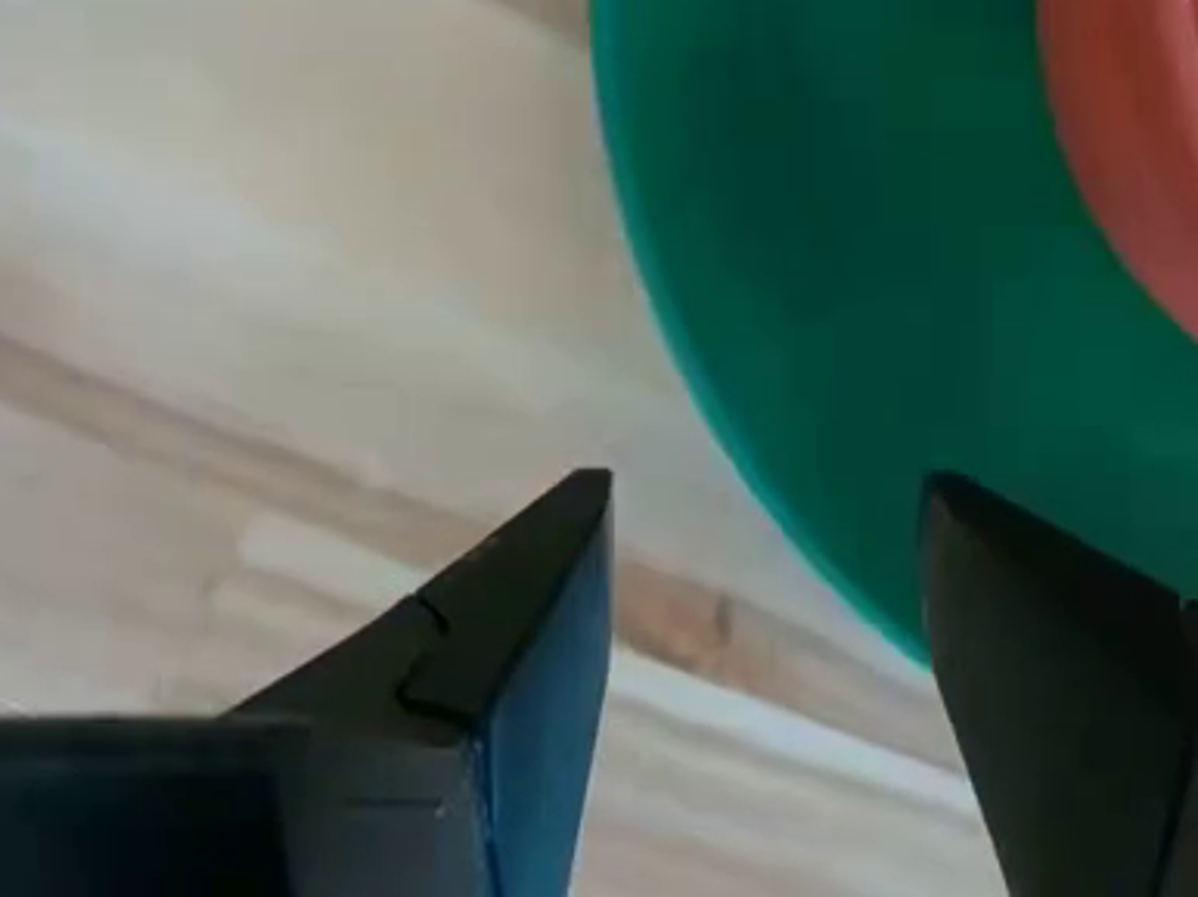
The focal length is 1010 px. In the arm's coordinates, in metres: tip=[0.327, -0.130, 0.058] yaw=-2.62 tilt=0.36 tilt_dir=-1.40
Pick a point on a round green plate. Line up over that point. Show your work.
Round green plate: at (914, 324)
Going straight down, the gripper lands at: (701, 452)
Gap right in the picture ≈ 0.037 m
Gap up in the picture ≈ 0.022 m
Picture right, in the arm's axes = (cos(yaw), sin(yaw)) = (cos(-2.62), sin(-2.62)) = (-0.867, -0.498)
Picture up, in the arm's axes = (-sin(yaw), cos(yaw)) = (0.498, -0.867)
Move = gap right × picture right + gap up × picture up = 0.037 × (-0.867, -0.498) + 0.022 × (0.498, -0.867) = (-0.021, -0.037) m
Target = tip + move = (0.327, -0.130) + (-0.021, -0.037) = (0.306, -0.167) m
Distance to move = √((-0.021)² + (-0.037)²) = 0.043 m
Lined up before the move (within 0.02 m)? 0.043 ≥ 0.02, so no
